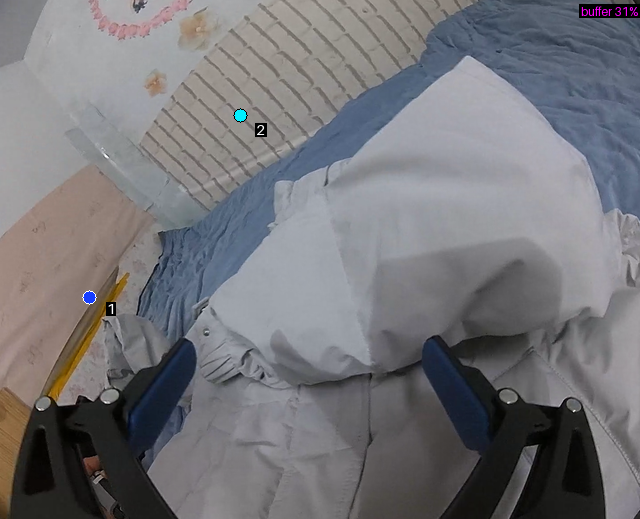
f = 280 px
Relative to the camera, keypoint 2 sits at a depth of 42.1 in.
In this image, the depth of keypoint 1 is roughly 33.7 in.
